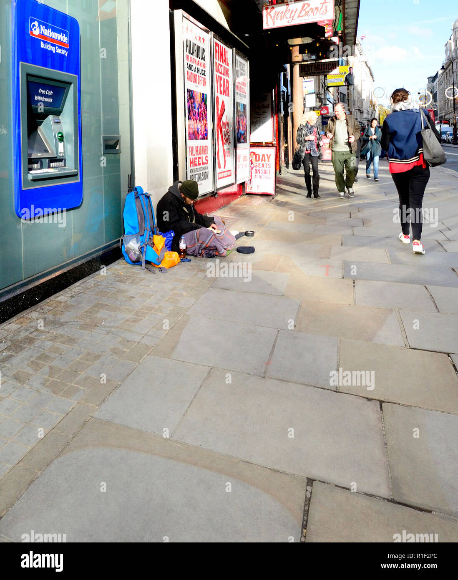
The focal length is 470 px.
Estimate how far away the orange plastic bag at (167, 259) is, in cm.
596.1
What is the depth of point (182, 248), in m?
6.391
